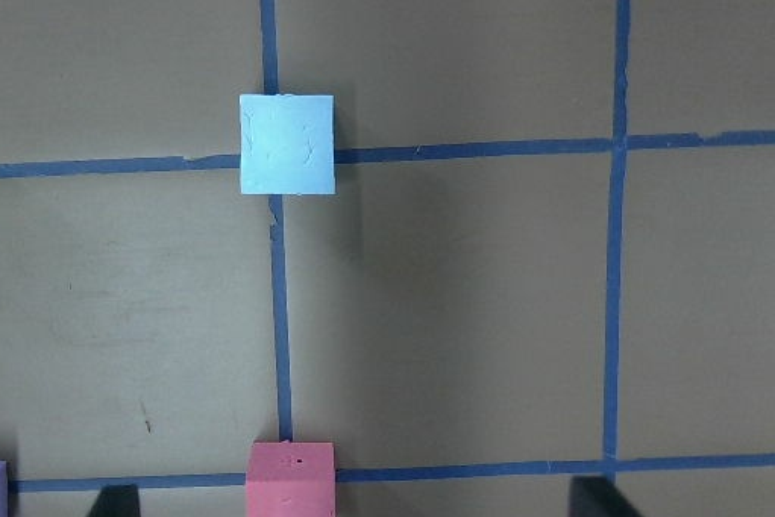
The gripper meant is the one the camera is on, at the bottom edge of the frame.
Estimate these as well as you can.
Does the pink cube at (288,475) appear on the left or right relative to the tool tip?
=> Left, judging by the image.
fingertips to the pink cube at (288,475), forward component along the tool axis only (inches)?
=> Estimated 12.5 in.
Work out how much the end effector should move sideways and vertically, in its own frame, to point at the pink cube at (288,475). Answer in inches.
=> Shift 0.7 in to the left and 5.5 in down.
